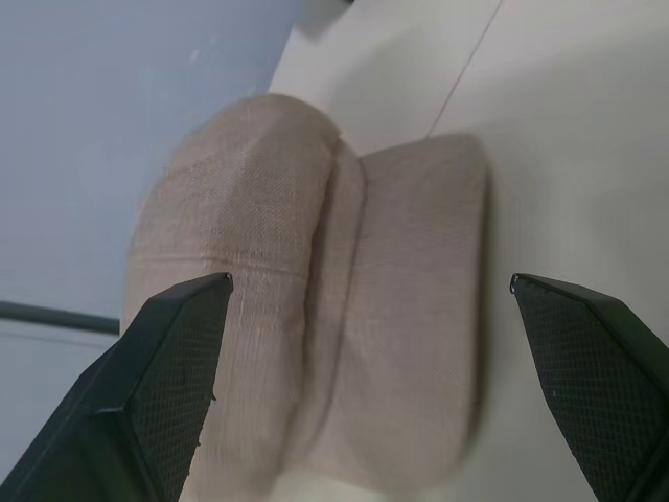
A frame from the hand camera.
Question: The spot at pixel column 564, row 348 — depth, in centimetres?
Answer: 8 centimetres

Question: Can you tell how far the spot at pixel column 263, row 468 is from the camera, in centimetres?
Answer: 17 centimetres

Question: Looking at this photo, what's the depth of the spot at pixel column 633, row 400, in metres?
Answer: 0.06 metres

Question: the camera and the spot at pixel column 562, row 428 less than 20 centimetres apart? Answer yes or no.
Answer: Yes

